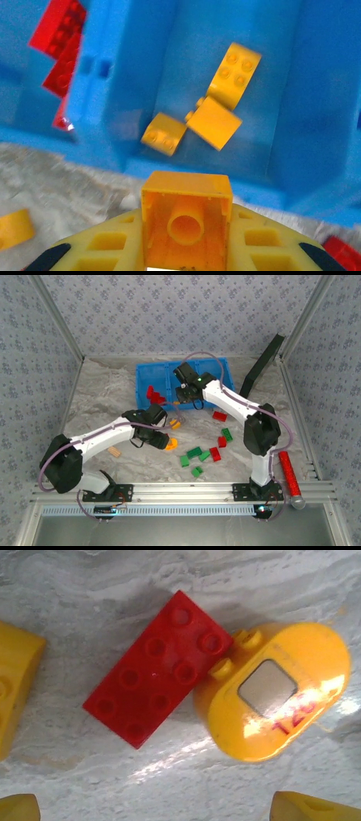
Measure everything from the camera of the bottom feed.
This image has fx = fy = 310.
**Question:** to get to the red brick @ x=159, y=668, which way does the gripper go and how far on each axis
Answer in a sentence.
**Answer:** The fingertips need to go 0 centimeters right, 3 centimeters up and 5 centimeters forward.

